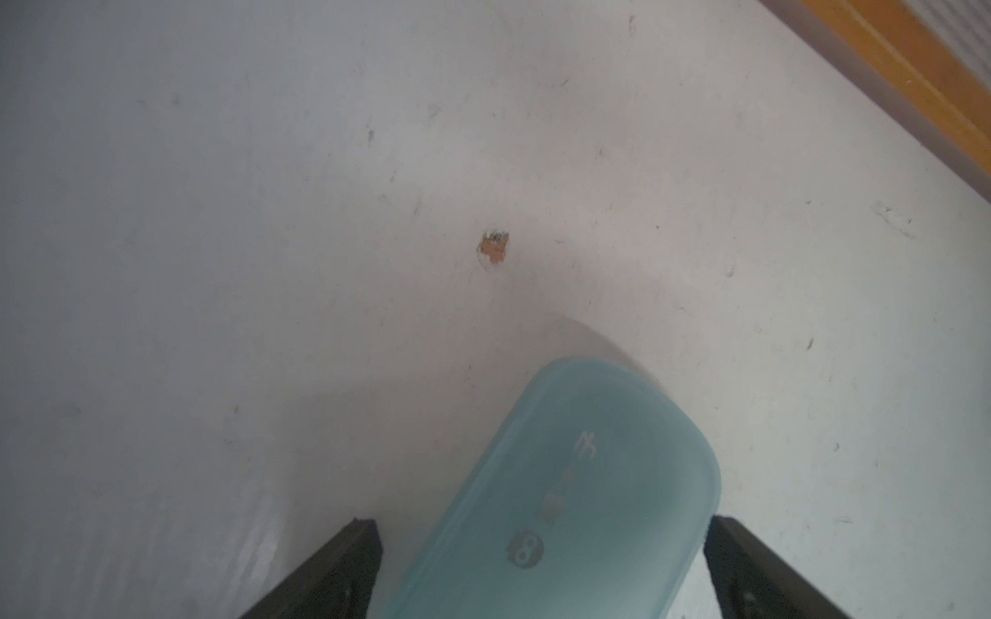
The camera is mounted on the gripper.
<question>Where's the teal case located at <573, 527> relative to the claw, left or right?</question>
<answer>right</answer>
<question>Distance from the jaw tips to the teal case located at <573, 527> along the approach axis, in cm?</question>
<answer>1.2</answer>
